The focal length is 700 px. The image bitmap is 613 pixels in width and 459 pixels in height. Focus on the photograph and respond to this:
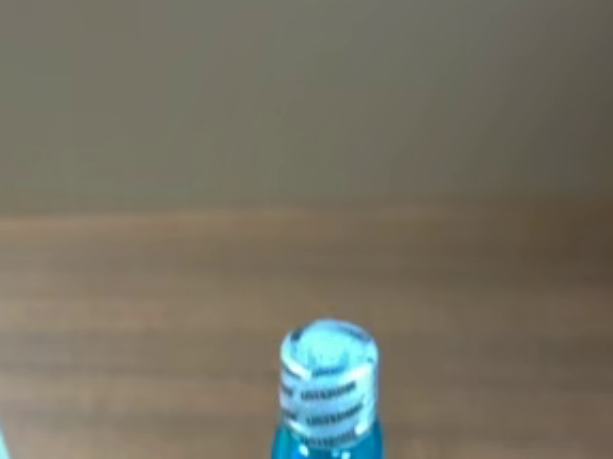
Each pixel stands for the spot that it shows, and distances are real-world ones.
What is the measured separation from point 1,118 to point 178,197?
7.05 inches

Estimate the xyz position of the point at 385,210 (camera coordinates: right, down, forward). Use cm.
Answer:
(6.7, -1.6, 65.6)

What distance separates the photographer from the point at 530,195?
0.666 m

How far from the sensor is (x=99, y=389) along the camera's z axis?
0.453m

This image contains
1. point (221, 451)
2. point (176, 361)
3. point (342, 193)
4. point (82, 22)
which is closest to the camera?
point (221, 451)

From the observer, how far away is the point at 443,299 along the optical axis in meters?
0.542

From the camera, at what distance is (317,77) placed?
597 millimetres

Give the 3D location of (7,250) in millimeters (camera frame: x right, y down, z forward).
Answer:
(-275, 19, 603)

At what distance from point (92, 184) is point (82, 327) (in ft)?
0.589

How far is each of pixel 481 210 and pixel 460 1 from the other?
0.180 m

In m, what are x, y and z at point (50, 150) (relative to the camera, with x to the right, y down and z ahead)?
(-0.237, -0.075, 0.618)

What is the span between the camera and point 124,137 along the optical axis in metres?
0.616

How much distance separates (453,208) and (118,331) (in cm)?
32.2

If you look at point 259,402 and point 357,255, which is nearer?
point 259,402

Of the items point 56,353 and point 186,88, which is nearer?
point 56,353

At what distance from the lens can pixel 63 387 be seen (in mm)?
452

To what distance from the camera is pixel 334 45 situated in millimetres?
584

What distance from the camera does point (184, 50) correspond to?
1.896 ft

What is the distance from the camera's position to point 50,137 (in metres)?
0.612

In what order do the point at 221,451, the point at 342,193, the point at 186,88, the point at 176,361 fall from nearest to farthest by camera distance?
the point at 221,451 → the point at 176,361 → the point at 186,88 → the point at 342,193

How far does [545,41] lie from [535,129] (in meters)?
0.073

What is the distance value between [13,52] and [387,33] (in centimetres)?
31.0

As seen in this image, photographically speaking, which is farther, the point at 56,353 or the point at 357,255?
the point at 357,255
